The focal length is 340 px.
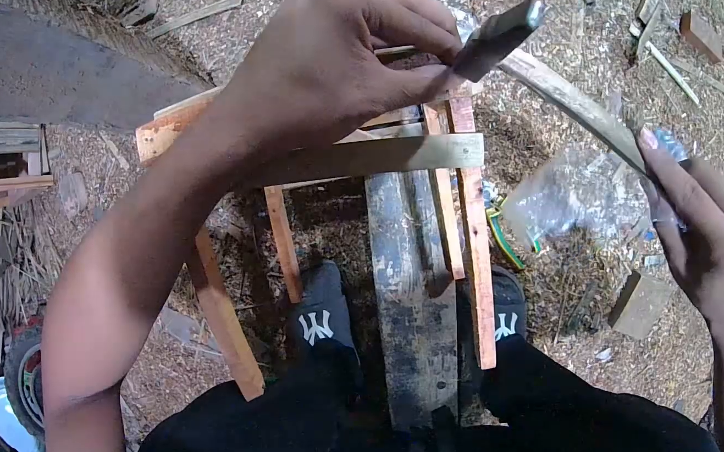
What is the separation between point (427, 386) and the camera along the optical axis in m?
0.486

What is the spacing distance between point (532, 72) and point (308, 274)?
1.540 ft

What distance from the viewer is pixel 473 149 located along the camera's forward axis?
0.200 m

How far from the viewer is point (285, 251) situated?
434 mm

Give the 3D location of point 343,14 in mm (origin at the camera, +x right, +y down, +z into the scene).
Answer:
(-11, -89, 123)

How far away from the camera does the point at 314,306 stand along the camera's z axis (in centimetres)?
51.6

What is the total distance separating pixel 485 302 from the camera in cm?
24.0

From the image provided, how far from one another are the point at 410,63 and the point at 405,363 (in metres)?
0.430

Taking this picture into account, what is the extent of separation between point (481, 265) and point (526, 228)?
30.6 centimetres

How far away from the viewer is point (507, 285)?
489 millimetres

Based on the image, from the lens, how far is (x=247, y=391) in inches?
10.24

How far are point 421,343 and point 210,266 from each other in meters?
0.342

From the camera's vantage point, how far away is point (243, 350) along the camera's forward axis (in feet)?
0.873

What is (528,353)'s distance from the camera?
0.395m

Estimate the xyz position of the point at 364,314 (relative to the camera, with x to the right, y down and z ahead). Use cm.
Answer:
(0.2, 14.6, 54.9)

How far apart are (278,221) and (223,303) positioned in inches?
7.49

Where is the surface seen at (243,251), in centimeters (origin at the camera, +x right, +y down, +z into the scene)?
(-20.3, 4.2, 55.0)

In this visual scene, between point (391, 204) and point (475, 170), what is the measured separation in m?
0.242
